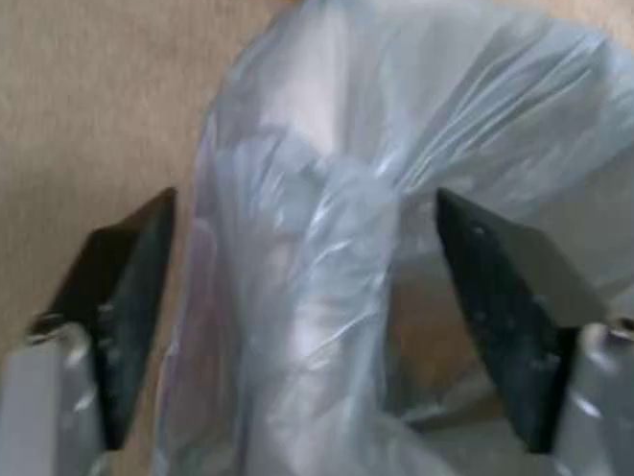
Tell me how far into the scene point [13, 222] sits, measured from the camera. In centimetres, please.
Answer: 29.9
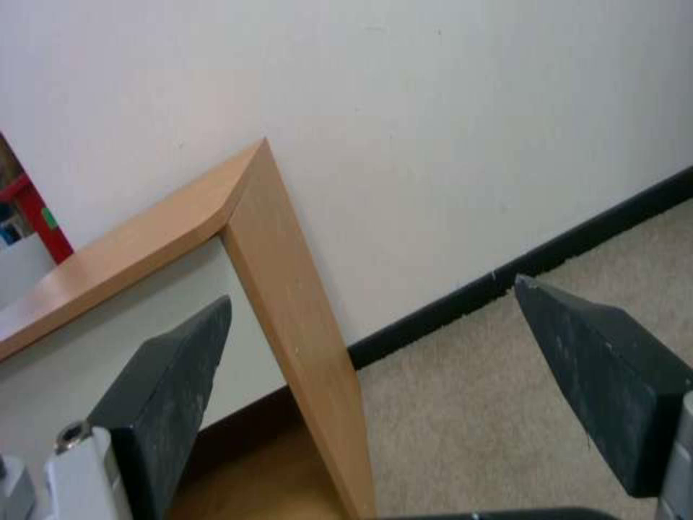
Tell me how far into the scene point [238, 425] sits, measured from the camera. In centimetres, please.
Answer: 75.2
